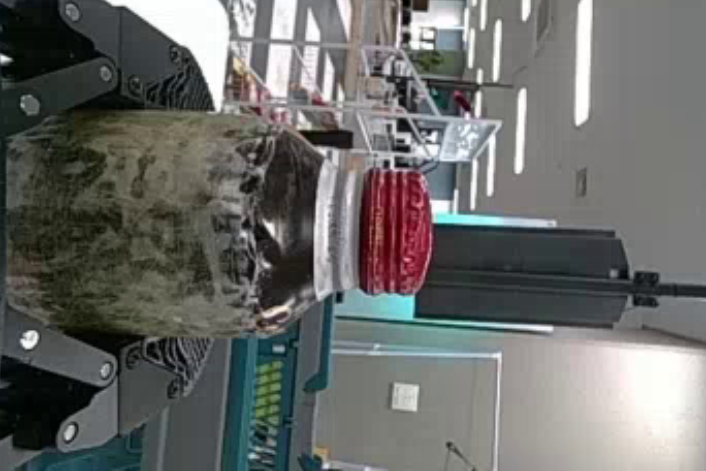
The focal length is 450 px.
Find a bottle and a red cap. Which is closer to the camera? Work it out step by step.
Bottle: at (193, 228), depth ≈ 11.6 cm
Red cap: at (397, 203), depth ≈ 13.9 cm
Depths: 11.6 < 13.9
Answer: bottle
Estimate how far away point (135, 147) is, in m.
0.124
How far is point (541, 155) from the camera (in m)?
5.273
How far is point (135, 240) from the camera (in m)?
0.117
